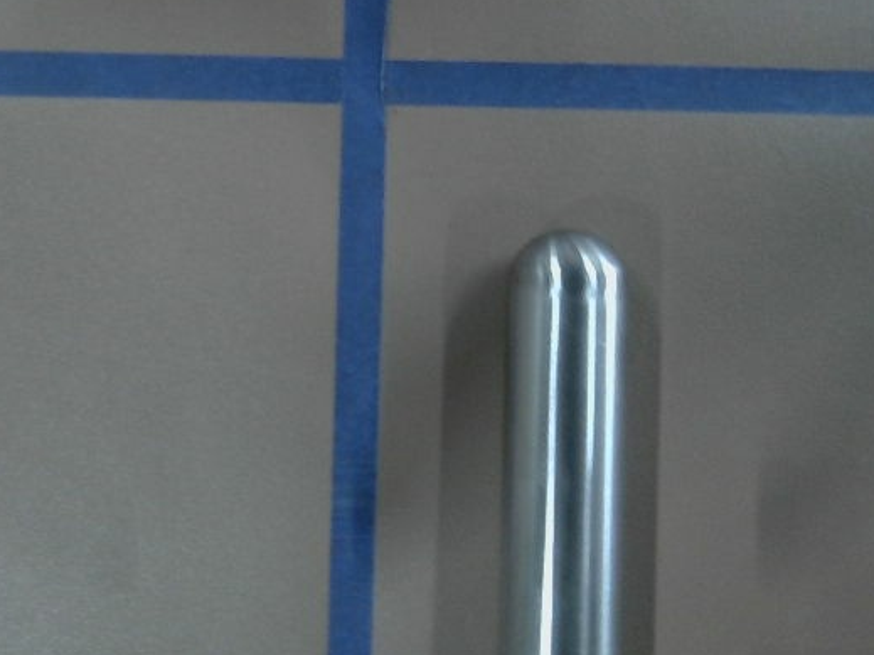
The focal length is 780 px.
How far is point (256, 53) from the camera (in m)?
0.172
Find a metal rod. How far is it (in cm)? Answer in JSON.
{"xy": [566, 352], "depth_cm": 16.0}
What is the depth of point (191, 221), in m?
0.173
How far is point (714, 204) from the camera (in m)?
0.173
